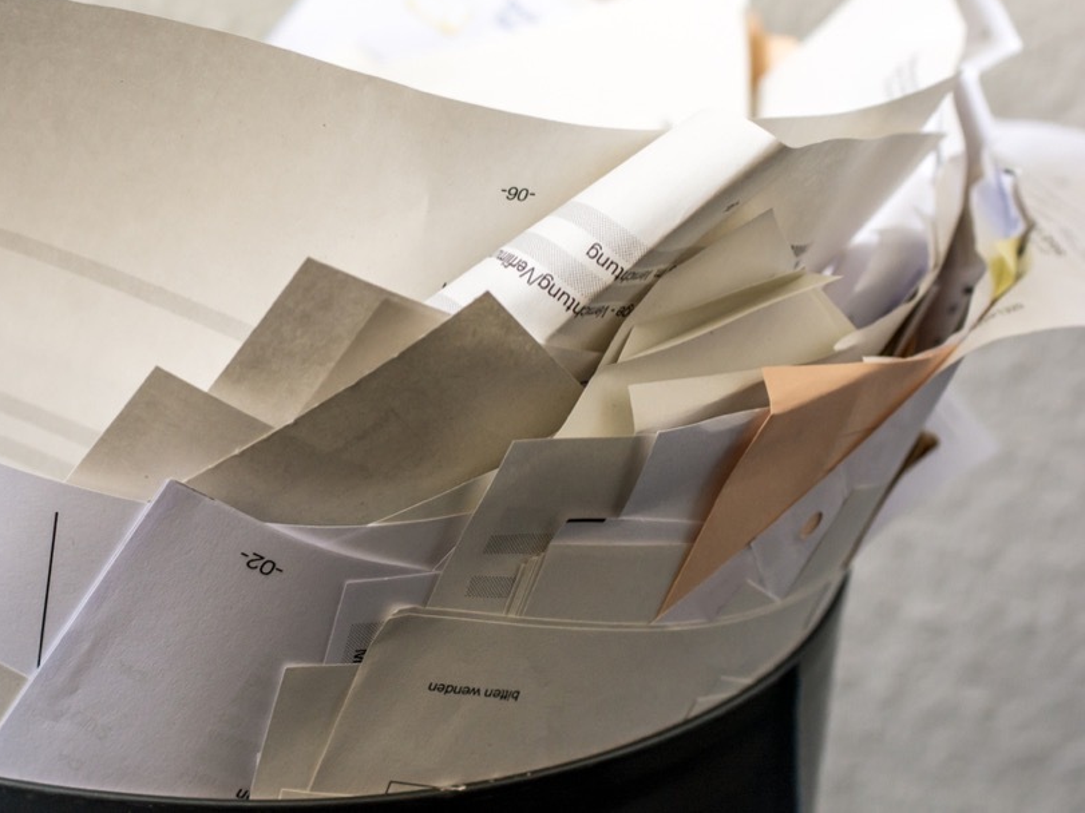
Query: depth of the white paper sheet at x=113, y=203
Report lengths in inches. Reply in plain English.
Result: I'd estimate 18.8 inches.
